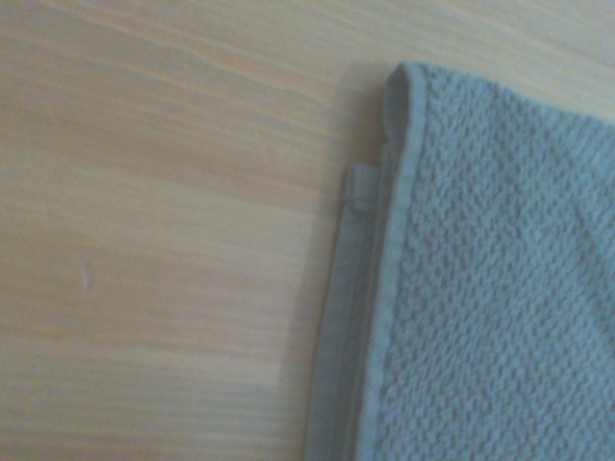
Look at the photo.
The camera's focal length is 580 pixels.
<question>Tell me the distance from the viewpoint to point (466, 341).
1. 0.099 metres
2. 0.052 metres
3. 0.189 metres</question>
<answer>3. 0.189 metres</answer>
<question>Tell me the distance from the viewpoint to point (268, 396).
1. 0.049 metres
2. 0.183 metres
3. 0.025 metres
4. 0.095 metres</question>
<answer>2. 0.183 metres</answer>
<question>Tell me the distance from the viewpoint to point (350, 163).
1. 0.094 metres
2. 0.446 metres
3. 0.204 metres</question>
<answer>3. 0.204 metres</answer>
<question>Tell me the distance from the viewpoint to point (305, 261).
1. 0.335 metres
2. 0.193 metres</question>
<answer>2. 0.193 metres</answer>
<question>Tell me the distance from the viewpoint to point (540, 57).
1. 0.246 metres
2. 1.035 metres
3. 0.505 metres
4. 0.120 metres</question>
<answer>1. 0.246 metres</answer>
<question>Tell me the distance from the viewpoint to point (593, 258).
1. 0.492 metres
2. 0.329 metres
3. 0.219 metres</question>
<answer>3. 0.219 metres</answer>
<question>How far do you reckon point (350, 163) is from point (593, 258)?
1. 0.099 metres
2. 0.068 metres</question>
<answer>1. 0.099 metres</answer>
